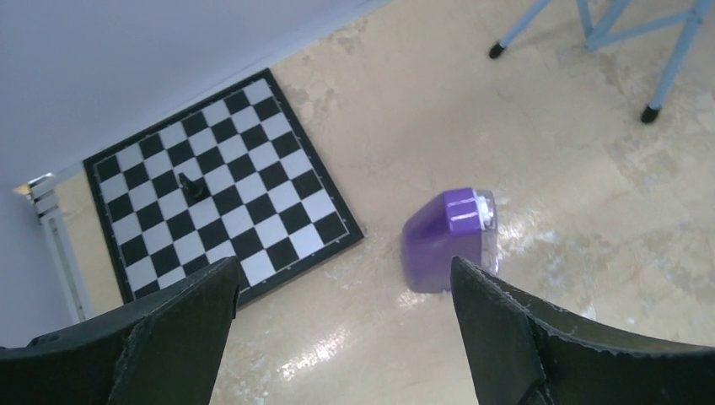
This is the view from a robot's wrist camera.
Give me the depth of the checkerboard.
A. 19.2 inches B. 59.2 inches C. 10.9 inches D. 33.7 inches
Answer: A
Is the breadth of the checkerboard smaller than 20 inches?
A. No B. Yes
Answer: B
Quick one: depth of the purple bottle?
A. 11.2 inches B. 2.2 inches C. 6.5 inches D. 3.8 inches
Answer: A
